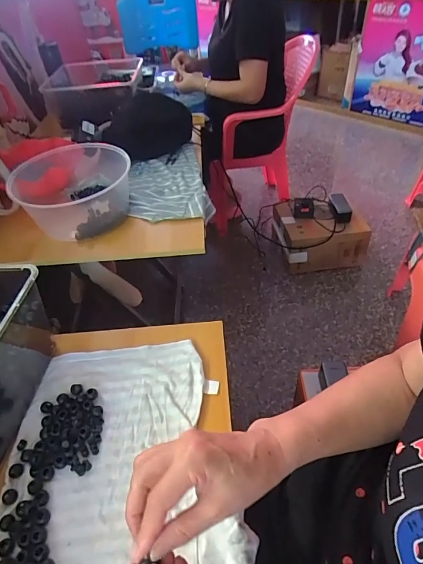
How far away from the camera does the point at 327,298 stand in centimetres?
126.3

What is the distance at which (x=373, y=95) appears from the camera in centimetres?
233.3

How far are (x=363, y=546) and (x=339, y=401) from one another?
0.424 feet

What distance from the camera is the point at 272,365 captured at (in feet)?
3.558

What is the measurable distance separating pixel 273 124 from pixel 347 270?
1.994ft

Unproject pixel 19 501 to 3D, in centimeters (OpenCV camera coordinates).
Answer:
(-21.5, 24.6, 40.0)

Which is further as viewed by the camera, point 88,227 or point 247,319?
point 247,319

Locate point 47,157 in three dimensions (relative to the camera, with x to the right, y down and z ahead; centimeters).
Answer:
(-33.9, -25.8, 73.6)

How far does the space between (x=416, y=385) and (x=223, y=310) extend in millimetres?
931

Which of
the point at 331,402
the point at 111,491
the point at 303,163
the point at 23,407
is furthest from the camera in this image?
the point at 303,163

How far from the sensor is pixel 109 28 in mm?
1917

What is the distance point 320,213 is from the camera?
1368mm

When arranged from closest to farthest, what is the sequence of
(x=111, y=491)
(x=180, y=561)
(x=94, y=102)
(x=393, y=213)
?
(x=180, y=561) → (x=111, y=491) → (x=94, y=102) → (x=393, y=213)

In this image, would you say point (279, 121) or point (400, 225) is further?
point (400, 225)

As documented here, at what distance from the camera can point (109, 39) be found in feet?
6.530

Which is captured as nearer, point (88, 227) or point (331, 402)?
point (331, 402)

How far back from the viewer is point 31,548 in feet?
1.188

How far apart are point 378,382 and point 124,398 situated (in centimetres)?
32.0

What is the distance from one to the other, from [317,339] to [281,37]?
1.214 meters

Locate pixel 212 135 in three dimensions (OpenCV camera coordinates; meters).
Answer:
(0.006, -0.552, 1.346)

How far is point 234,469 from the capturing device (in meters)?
0.281

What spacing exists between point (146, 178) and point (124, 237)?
221 mm

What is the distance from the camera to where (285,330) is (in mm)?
1174
